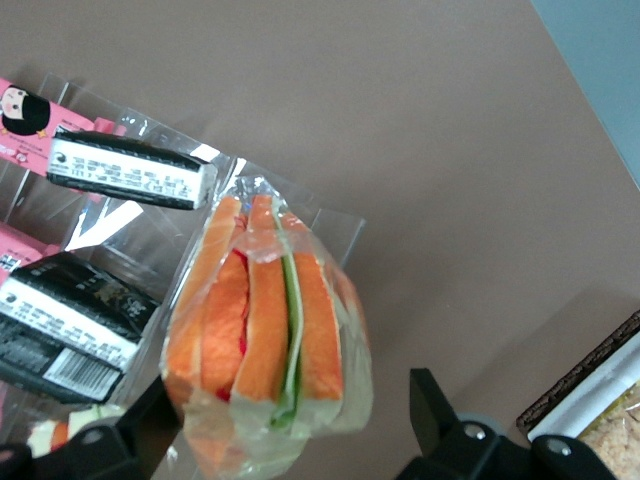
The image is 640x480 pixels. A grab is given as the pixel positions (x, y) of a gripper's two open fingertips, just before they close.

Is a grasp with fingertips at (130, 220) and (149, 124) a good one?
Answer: Yes

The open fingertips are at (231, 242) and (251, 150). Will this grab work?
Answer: No

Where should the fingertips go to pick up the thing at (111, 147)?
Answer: [[142, 220], [156, 127]]

